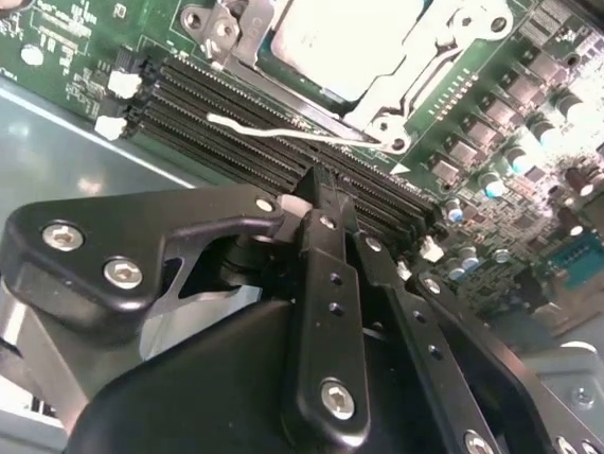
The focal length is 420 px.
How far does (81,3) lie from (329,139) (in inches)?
4.14

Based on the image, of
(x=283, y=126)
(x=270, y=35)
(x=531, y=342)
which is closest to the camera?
(x=270, y=35)

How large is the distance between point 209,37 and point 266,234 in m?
0.087

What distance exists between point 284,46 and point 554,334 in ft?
0.596

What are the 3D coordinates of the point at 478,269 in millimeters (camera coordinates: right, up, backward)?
(92, -22, -221)

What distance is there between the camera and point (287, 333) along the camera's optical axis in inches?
3.15

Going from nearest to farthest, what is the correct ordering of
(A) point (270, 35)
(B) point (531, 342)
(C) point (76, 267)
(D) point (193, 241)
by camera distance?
(C) point (76, 267)
(D) point (193, 241)
(A) point (270, 35)
(B) point (531, 342)

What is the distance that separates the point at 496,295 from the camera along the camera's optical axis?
9.09 inches

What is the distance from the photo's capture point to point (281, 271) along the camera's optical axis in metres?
0.110

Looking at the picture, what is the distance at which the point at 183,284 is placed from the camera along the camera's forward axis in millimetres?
100

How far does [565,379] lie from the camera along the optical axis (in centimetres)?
17.4

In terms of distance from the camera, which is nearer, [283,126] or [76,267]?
[76,267]

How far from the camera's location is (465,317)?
0.109 m

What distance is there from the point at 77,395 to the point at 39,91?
0.160m

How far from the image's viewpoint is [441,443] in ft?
0.215

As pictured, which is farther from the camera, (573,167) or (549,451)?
(573,167)

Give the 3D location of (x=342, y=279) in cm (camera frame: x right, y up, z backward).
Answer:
(0.9, -1.2, -9.4)

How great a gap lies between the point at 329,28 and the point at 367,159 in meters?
0.060

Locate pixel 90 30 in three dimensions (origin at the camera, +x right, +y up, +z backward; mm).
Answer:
(-81, 76, -157)

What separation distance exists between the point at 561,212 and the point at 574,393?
77 millimetres

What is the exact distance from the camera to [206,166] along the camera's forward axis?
18.9cm

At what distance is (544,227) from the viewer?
200 mm

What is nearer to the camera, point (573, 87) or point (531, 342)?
point (573, 87)
